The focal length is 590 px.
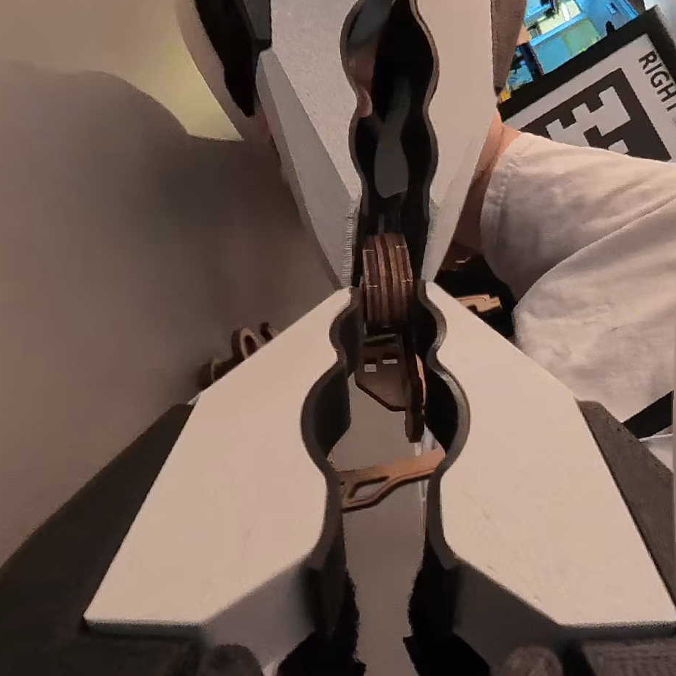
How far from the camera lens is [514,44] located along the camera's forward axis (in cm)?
17.2

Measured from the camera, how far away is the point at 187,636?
65mm

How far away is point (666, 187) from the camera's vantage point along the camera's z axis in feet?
1.23

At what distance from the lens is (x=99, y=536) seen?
0.08m

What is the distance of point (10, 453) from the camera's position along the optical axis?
12.9cm

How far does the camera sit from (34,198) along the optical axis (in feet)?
0.53

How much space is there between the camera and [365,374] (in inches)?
5.94

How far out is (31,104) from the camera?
0.569 ft

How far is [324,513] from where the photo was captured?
0.08 m

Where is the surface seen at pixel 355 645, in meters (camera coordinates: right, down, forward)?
(0.008, 0.106, 0.202)
